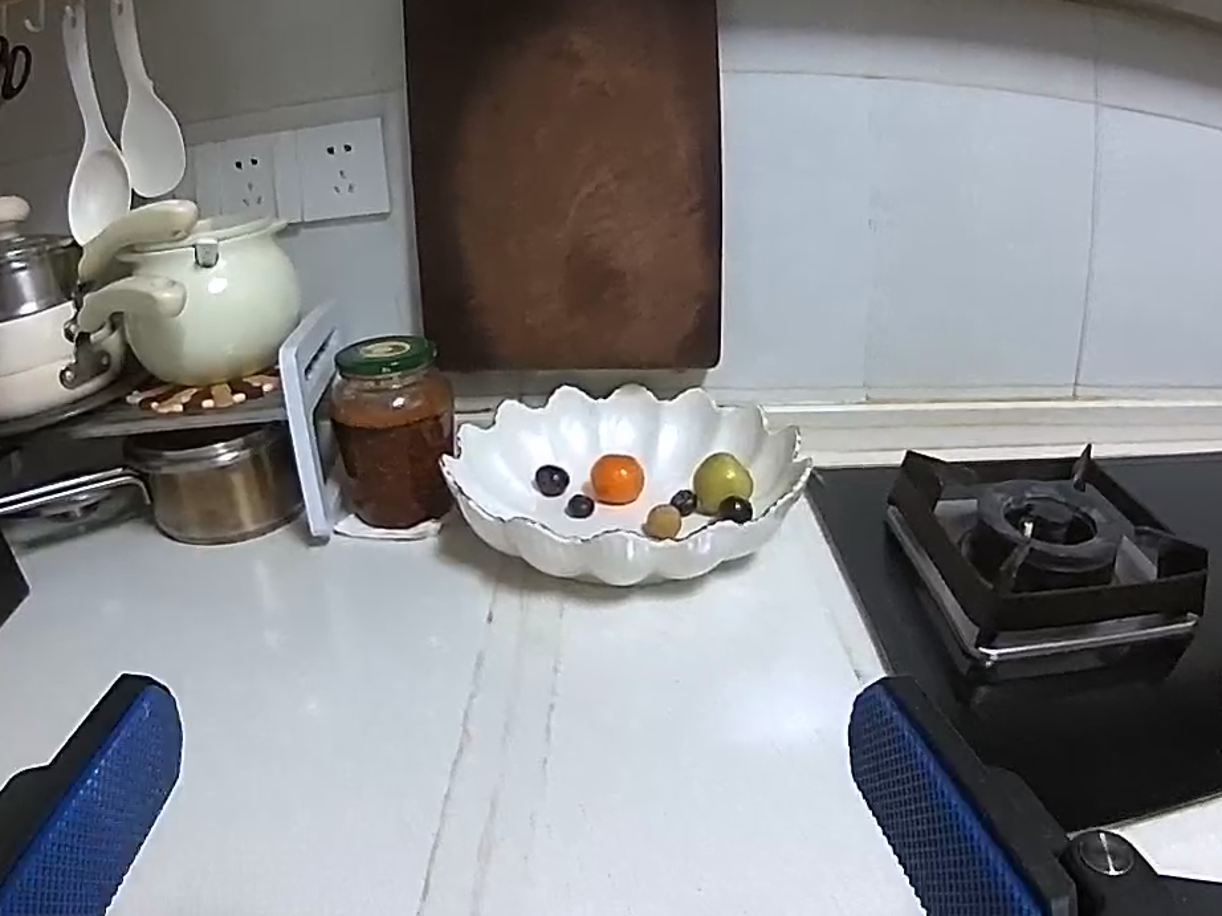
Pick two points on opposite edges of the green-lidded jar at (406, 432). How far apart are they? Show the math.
Actual size ~ 9.5 cm
Edge pixels: (335, 432), (453, 432)
Apparent size = 453 - 335 = 118 px
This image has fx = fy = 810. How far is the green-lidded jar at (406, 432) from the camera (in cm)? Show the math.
Depth = focal length * actual size / apparent size = 810 * 9.5 / 118 = 65.2 cm
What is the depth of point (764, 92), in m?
0.640
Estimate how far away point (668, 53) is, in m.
0.613
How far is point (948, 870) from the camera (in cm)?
7.7
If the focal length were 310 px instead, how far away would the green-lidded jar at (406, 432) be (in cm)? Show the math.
Depth = focal length * actual size / apparent size = 310 * 9.5 / 118 = 25.0 cm
